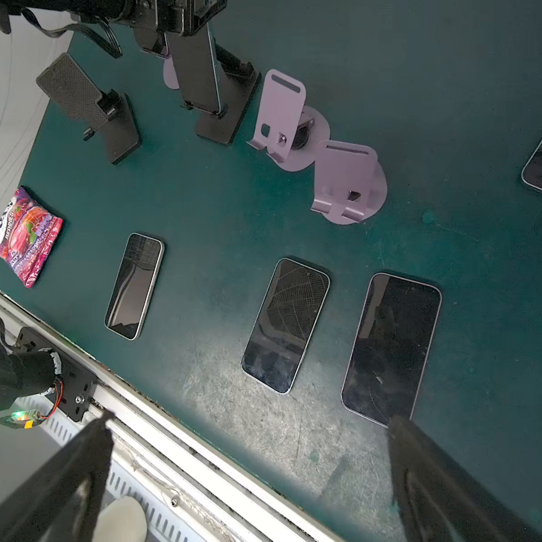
Input: Give your best guess for how wide the phone at 298,287 is.
Output: 2.7 inches
Input: In the real world, how long is the phone at 298,287?
Output: 5.8 inches
Input: Which is closest to the camera between the phone at 298,287 and the snack packet?
Output: The phone
Input: how far the phone at 298,287 from the snack packet at 27,230
Output: 19.9 inches
